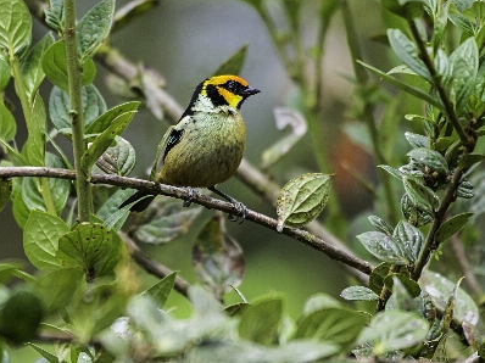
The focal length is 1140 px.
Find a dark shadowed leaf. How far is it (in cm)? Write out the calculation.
Location: (217, 257)
Endpoints: (210, 219), (224, 292)
Apparent size = √((224 − 210)² + (292 − 219)²) = 74 px
Physical size ≈ 6.2 cm
Distance = focal length × physical size / apparent size = 1140 × 6.2 / 74 = 95.5 cm
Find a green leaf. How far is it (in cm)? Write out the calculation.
Location: (403, 85)
Endpoints: (357, 61), (442, 107)
Apparent size = √((442 − 357)² + (107 − 61)²) = 97 px
Physical size ≈ 5.9 cm
Distance = focal length × physical size / apparent size = 1140 × 5.9 / 97 = 69.3 cm
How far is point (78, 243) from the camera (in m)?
0.761
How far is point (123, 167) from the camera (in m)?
0.842
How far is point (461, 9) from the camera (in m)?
0.792
